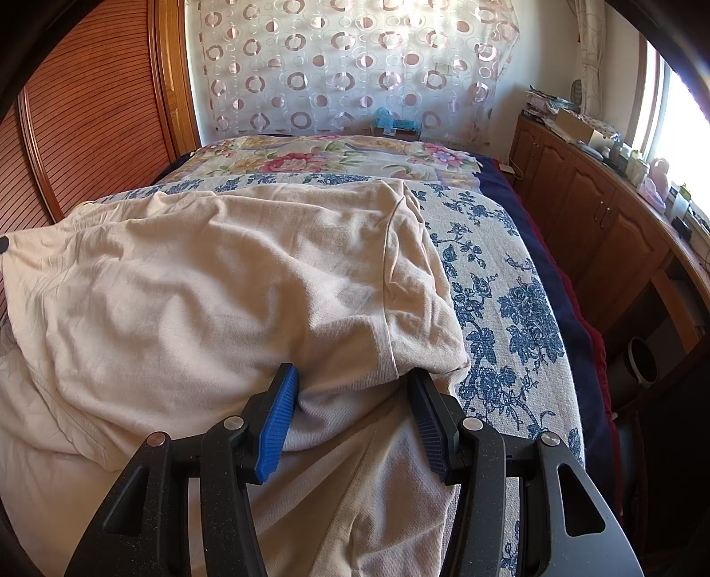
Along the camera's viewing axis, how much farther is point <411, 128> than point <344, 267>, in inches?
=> Just about 52.5 inches.
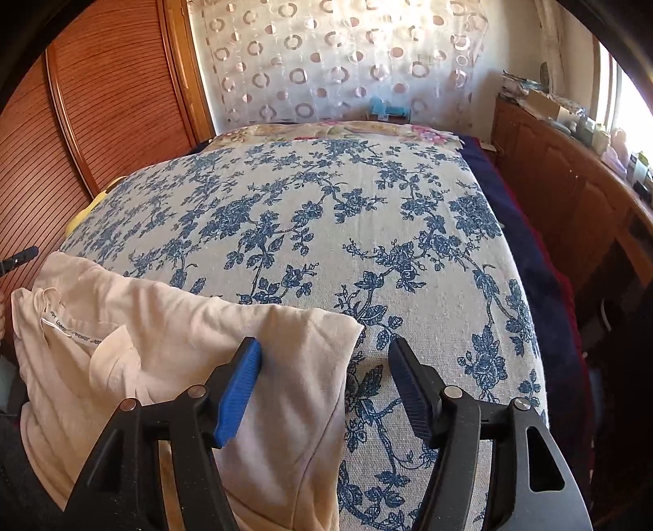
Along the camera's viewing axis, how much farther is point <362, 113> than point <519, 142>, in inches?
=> Just about 22.8 inches.
